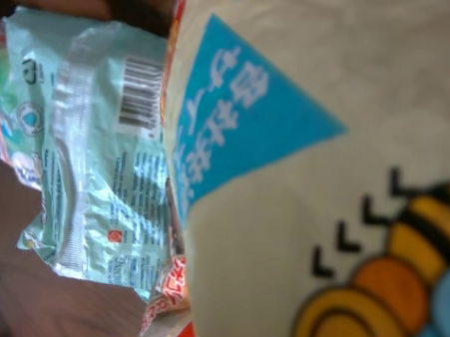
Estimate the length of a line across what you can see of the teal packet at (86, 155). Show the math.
Actual size ≈ 10.0 cm
Opposite edges: (84, 19), (88, 279)
Size in pixels = sqrt((88 - 84)^2 + (279 - 19)^2) = 260 px
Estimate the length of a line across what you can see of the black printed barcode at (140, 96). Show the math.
Actual size ≈ 2.4 cm
Opposite edges: (137, 127), (144, 59)
Size in pixels = sqrt((144 - 137)^2 + (127 - 59)^2) = 68 px
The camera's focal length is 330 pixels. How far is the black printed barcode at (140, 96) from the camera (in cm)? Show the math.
Distance = focal length * actual size / size in pixels = 330 * 2.4 / 68 = 11.6 cm
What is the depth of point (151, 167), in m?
0.119
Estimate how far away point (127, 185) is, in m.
0.118
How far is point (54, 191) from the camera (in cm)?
12.1
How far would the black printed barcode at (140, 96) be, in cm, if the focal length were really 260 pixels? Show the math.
Distance = focal length * actual size / size in pixels = 260 * 2.4 / 68 = 9.2 cm
